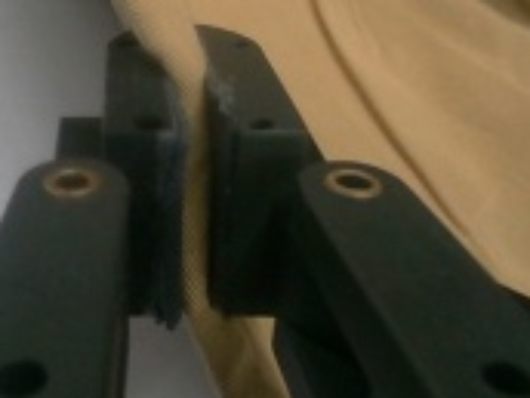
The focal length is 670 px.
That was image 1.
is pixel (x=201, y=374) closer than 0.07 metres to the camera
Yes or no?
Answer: No.
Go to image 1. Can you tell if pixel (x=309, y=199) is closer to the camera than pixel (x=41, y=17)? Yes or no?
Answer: Yes.
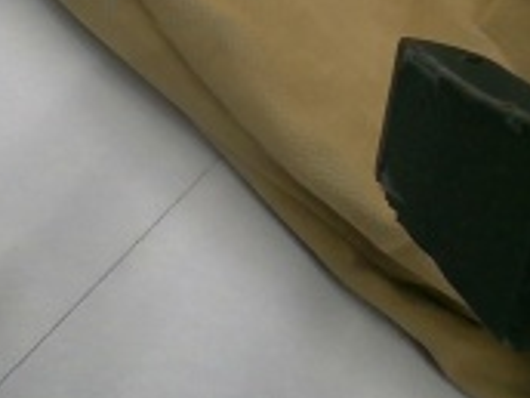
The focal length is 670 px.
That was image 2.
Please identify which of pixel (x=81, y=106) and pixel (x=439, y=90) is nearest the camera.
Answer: pixel (x=439, y=90)
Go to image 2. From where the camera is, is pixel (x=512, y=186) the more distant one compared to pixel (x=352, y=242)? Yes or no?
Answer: No.
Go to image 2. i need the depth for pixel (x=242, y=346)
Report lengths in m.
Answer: 0.159
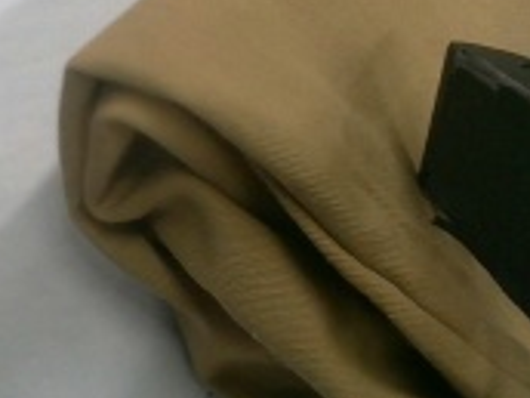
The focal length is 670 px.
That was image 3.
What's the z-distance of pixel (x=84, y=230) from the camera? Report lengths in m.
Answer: 0.090
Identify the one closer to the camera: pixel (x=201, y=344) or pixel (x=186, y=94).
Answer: pixel (x=186, y=94)
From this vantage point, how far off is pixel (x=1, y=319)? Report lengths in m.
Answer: 0.094
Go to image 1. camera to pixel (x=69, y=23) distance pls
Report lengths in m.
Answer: 0.140
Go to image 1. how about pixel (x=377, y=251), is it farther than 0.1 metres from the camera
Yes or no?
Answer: No.
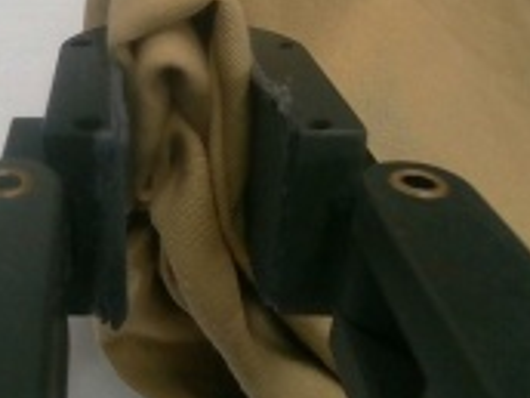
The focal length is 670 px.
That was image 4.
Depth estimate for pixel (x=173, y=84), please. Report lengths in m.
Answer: 0.097
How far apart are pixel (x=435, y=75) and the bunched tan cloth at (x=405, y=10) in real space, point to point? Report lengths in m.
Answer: 0.020
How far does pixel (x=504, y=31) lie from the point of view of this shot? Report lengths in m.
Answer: 0.211
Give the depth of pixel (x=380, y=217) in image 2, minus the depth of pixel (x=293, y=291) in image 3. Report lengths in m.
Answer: 0.071
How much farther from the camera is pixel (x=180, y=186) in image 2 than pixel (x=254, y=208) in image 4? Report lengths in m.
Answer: 0.074
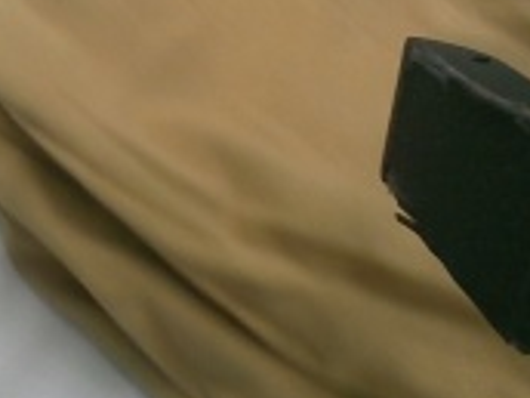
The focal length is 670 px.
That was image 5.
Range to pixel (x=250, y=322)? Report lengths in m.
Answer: 0.144
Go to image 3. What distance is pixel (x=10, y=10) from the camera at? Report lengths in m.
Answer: 0.107
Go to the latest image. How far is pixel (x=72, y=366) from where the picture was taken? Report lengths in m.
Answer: 0.143
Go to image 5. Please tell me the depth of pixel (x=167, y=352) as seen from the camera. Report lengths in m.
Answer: 0.138
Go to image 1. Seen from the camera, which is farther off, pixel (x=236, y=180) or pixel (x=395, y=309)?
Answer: pixel (x=236, y=180)
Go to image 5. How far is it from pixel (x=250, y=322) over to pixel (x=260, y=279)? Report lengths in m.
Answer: 0.009
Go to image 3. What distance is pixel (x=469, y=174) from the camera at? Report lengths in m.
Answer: 0.090
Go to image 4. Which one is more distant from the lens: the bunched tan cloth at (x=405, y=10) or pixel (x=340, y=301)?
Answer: bunched tan cloth at (x=405, y=10)
